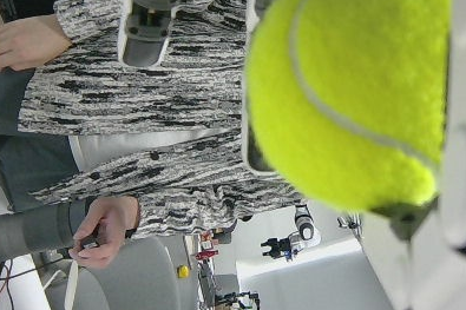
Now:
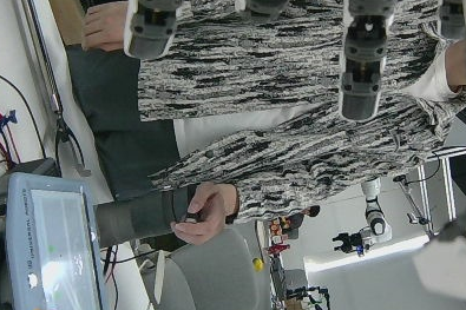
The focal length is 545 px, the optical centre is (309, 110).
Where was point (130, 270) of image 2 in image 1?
[29, 284]
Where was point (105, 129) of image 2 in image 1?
[1, 136]
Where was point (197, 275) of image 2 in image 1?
[114, 285]
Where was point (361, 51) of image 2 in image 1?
moved
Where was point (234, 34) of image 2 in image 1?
hidden
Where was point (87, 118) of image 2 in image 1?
out of view
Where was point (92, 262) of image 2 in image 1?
out of view
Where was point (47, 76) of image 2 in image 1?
out of view
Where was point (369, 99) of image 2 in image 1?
moved
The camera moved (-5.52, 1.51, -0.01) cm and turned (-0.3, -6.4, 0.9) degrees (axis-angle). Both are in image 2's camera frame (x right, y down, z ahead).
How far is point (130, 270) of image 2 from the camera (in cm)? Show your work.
Same point in image 1: (29, 284)
Lens distortion: small
Corrected for the turn = (29, 284) rotated by (0.3, 6.4, -0.9) degrees = (105, 276)
Shift in x = 105 - 130 = -25 px
Pixels from centre = 105 - 309 = -204 px
Depth = (focal length * move right - pixels from centre * move ahead) / shift = (545 * (-5.52) - (-204) * (-0.01)) / (-25) = (-3008.4 - 2.04) / (-25) = -3010.44 / (-25) = 120.4 cm
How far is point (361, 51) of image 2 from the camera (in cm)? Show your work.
Same point in image 1: it moved, so can't triangulate
Estimated depth ~ 21.8 cm
